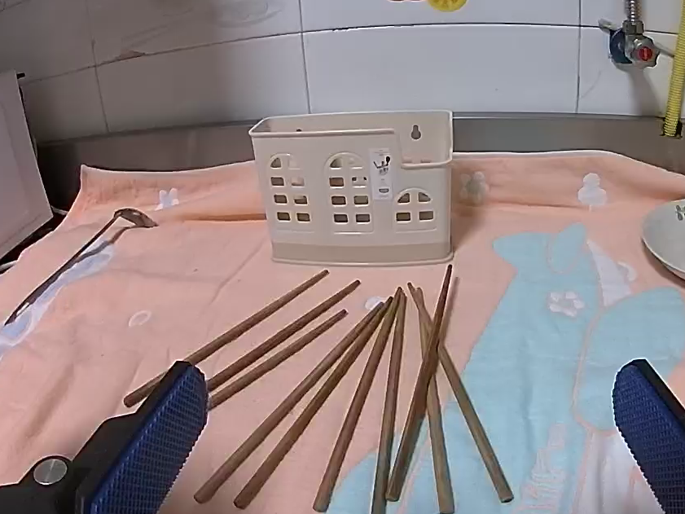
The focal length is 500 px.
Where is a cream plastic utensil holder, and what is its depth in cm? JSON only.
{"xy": [355, 187], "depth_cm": 47.6}
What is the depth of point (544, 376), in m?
0.355
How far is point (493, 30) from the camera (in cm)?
54.8
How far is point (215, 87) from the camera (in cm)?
61.1
